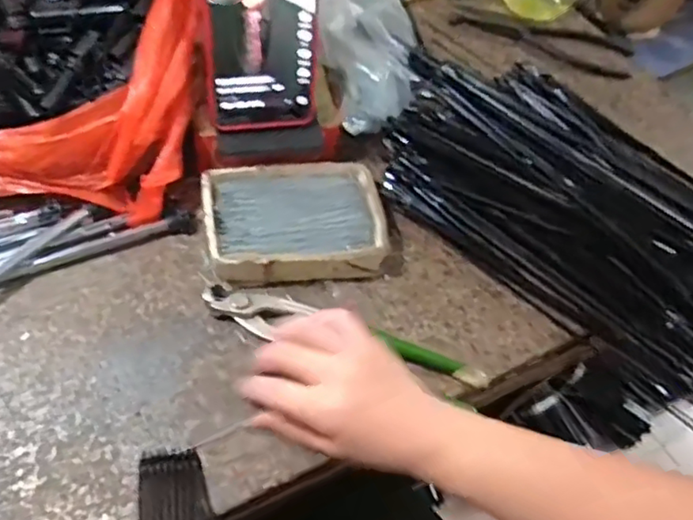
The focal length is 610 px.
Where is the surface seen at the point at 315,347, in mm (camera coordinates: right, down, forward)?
(-21, 54, 369)

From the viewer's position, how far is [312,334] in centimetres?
37.4

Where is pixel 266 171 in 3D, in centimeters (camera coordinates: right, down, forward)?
(-6.4, -6.7, 47.4)

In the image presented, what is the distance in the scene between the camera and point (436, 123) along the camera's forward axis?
517 mm

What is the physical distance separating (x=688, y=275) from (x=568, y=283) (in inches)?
2.93

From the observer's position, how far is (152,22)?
1.350ft

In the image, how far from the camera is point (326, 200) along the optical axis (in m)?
0.482

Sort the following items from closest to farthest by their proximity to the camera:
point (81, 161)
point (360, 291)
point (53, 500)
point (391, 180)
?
point (53, 500) → point (81, 161) → point (360, 291) → point (391, 180)

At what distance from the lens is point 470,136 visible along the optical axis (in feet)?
1.681

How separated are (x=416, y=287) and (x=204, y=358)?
17.1 cm

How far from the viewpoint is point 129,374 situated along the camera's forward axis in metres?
0.398

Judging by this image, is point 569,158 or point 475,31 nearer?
point 569,158

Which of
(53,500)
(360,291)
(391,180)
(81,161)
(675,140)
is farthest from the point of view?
(675,140)

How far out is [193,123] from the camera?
47.4 centimetres

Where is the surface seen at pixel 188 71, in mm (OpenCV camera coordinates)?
(-116, -135, 439)

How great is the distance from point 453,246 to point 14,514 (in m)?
0.373

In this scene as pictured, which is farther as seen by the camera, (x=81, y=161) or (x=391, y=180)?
(x=391, y=180)

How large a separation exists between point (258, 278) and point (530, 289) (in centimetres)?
20.6

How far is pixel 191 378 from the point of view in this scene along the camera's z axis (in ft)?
1.330

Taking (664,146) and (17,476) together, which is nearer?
(17,476)

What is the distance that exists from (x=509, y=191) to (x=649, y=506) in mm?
244

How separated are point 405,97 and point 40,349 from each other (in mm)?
344

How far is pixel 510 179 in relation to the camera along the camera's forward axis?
0.503 m
